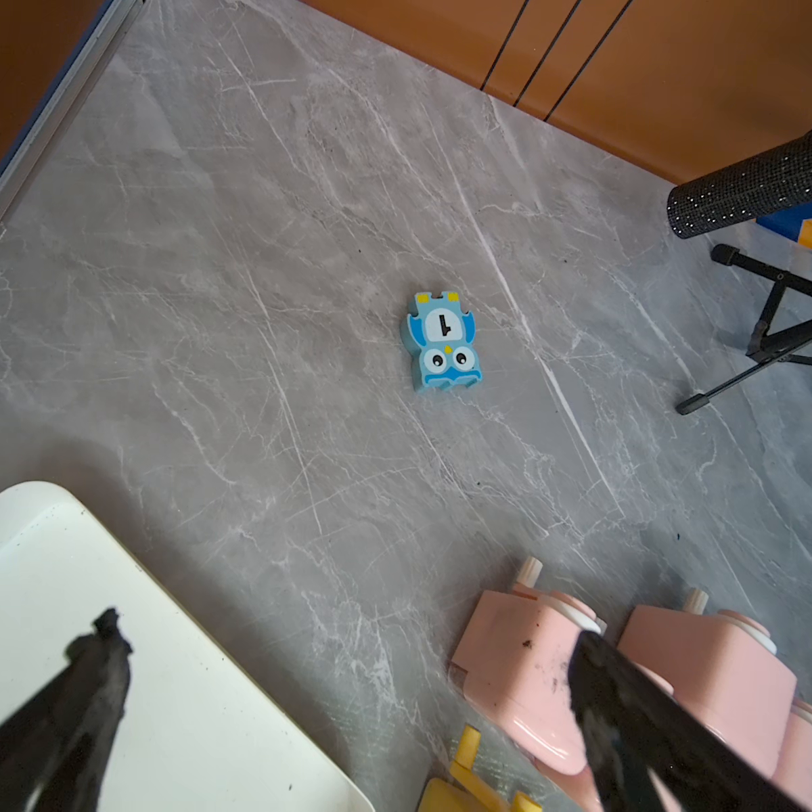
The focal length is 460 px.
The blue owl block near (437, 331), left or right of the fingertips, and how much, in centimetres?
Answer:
Just about 6.2 cm to the right.
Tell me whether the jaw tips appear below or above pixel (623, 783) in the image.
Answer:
The jaw tips appear above pixel (623, 783) in the image.
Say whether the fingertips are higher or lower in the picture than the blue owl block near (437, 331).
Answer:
The fingertips are lower in the picture.
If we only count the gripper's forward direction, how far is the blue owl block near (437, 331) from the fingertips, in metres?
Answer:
0.263 m or so.
